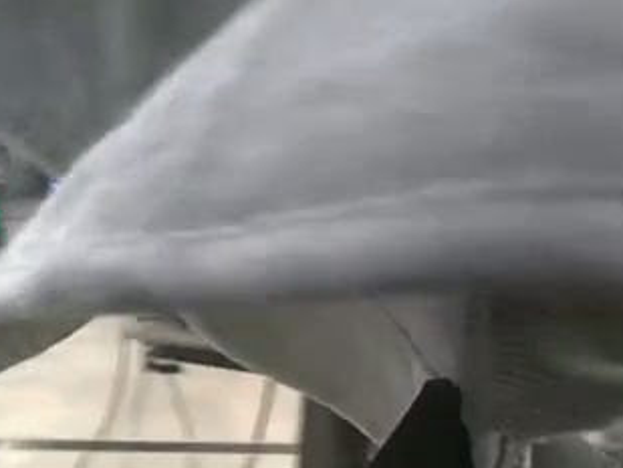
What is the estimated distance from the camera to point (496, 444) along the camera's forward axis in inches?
3.08

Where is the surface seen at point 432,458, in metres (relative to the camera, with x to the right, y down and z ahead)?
(0.014, 0.026, 0.073)

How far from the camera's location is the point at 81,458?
96.51 inches

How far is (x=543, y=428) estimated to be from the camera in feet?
0.248

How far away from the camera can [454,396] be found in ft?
0.314

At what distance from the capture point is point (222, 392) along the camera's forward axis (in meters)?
2.919

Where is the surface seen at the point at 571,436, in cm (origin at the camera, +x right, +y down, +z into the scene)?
(3.2, 2.5, 7.5)

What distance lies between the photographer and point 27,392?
2.928 m

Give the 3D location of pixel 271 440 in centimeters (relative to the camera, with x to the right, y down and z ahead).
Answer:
(-15.5, 81.1, 254.3)

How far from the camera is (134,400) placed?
2.865 m

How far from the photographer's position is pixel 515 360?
7.3cm

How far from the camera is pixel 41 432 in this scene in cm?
261.7
